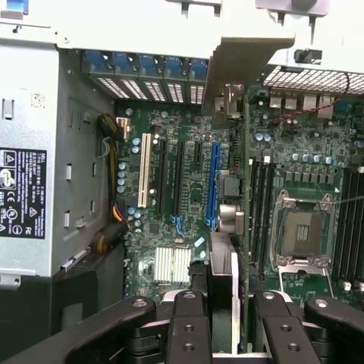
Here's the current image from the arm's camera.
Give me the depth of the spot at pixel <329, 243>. It's roughly 36cm from the lens.
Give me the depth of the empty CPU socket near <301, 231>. It's roughly 36cm from the lens.
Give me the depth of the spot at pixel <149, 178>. It's roughly 36cm from the lens.
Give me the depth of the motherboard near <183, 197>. It's roughly 36cm from the lens.
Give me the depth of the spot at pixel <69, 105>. It's roughly 24cm from the lens.
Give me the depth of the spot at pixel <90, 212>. It's roughly 31cm from the lens.
